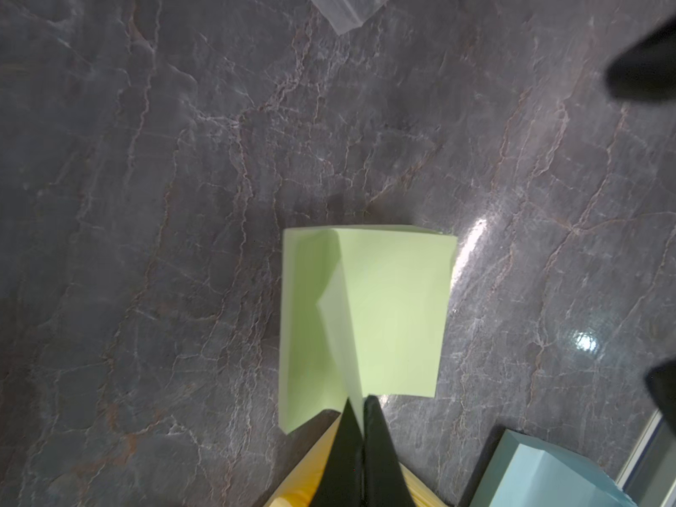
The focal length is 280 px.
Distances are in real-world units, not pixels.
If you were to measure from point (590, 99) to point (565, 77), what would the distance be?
21 mm

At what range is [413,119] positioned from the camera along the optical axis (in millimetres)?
142

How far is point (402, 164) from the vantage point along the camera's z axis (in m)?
0.14

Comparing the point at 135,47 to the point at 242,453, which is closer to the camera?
the point at 135,47

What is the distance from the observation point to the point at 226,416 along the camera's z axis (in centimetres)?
14.8

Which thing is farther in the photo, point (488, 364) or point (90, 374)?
point (488, 364)

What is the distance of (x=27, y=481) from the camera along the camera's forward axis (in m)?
0.14

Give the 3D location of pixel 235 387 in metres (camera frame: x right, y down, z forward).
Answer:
(-0.051, 0.063, 0.147)

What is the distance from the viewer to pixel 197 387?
0.14 metres

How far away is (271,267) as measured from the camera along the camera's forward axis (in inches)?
5.61

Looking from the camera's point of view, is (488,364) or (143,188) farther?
(488,364)

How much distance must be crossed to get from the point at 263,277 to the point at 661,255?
0.25 m

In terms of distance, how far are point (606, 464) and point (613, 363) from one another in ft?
0.22

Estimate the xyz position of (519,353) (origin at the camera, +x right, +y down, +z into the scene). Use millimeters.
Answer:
(110, 57, 163)

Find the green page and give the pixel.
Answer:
[396,307]

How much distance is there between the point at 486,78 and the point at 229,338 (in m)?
0.18

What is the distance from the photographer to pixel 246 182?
0.14m

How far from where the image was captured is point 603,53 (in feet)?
0.49
